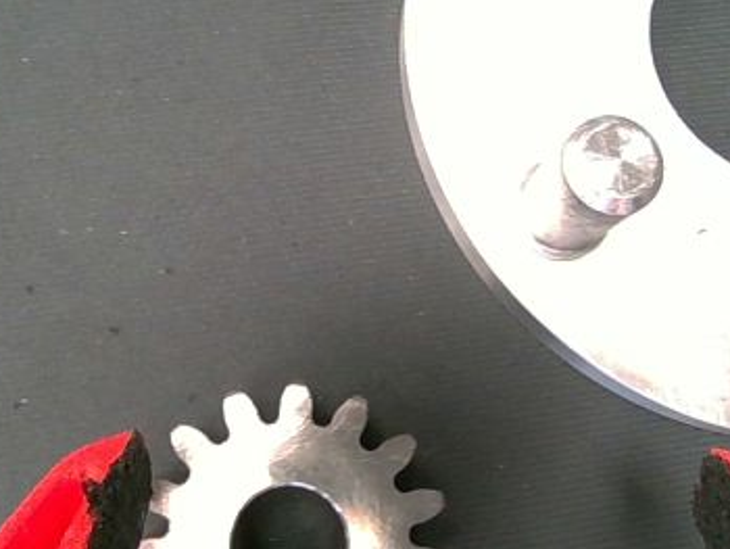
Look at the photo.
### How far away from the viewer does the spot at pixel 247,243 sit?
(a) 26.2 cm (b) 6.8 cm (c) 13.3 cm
(c) 13.3 cm

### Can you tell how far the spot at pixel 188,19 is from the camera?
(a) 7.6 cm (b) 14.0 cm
(b) 14.0 cm

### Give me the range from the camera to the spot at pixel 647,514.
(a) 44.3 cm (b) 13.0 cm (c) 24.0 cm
(b) 13.0 cm

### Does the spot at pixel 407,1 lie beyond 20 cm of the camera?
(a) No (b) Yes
(a) No

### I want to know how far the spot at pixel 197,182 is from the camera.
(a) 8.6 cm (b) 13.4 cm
(b) 13.4 cm

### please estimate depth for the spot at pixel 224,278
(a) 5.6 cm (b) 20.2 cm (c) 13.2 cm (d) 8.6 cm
(c) 13.2 cm

